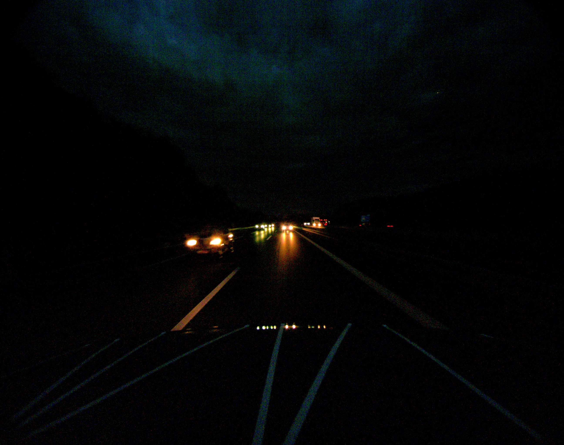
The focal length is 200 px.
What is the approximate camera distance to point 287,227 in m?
39.6

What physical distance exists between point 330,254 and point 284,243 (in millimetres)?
6510

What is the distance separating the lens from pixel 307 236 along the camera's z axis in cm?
2164

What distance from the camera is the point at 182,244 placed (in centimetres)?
1707

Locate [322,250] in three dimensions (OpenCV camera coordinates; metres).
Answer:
(2.28, 1.48, 11.39)

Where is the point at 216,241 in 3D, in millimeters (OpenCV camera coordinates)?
(-2980, 732, 8807)

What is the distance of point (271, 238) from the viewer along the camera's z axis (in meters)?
21.2

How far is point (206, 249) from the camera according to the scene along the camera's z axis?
8524mm

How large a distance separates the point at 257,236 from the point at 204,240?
16330 millimetres

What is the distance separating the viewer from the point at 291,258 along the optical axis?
9.15 m

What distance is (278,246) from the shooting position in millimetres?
13679

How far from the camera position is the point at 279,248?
12.6 meters

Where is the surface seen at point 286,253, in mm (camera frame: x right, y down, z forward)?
(196, 1544, 10469)

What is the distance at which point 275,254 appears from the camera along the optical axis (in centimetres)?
1042
